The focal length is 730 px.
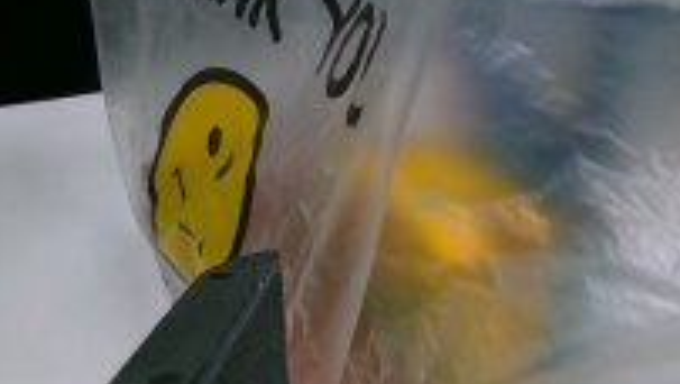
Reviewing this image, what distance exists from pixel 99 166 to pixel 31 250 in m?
0.08

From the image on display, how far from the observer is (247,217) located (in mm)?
247

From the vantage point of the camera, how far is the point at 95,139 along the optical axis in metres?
0.47

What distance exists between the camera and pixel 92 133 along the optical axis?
1.577ft

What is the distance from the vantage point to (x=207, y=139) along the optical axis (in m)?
0.28

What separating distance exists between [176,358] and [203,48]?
218 mm

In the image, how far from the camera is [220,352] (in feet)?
0.25

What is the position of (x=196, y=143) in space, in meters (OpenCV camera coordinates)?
(-0.052, -0.017, 0.282)

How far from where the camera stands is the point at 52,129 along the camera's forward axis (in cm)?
48.3

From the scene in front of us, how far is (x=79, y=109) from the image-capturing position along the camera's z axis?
50.4cm

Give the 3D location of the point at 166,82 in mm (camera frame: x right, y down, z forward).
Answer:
(-67, -43, 305)

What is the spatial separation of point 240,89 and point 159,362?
0.19 m

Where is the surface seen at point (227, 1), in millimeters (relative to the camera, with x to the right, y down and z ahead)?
(-38, -65, 266)

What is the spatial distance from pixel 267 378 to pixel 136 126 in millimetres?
256

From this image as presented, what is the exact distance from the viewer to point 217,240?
0.26 metres

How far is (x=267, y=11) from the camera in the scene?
244 mm
